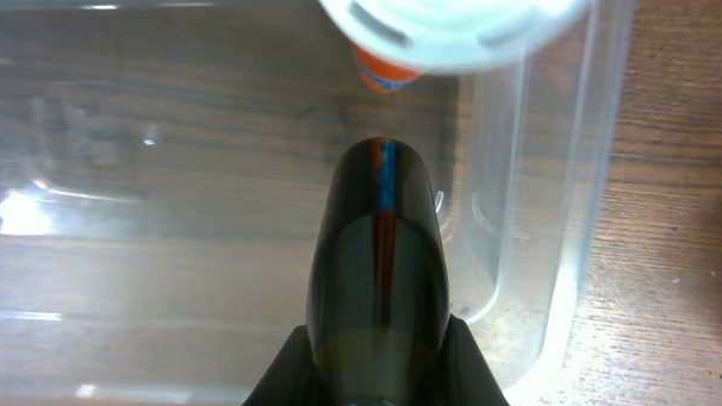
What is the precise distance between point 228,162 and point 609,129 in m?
0.181

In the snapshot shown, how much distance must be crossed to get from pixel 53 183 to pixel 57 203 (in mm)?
10

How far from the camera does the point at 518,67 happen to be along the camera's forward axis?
173 mm

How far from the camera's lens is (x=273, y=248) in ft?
0.663

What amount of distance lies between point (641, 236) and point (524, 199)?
61 mm

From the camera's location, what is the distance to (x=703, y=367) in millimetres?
207

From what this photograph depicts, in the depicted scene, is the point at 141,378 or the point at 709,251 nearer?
the point at 709,251

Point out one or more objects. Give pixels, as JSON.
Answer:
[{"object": "dark bottle", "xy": [379, 253]}]

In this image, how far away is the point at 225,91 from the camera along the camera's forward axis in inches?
7.15

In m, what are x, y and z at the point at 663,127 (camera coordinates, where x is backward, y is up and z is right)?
(-0.176, 0.034, 0.137)

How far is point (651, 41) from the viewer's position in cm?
16.7

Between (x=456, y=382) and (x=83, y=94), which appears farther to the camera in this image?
(x=83, y=94)

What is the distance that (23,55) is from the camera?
0.597ft

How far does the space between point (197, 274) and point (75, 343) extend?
0.095 m

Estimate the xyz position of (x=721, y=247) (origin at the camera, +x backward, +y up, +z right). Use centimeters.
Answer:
(-18.9, -2.1, 17.5)

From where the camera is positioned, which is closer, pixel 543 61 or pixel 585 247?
pixel 543 61

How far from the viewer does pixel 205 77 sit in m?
0.181

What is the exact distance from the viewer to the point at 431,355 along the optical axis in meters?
0.071
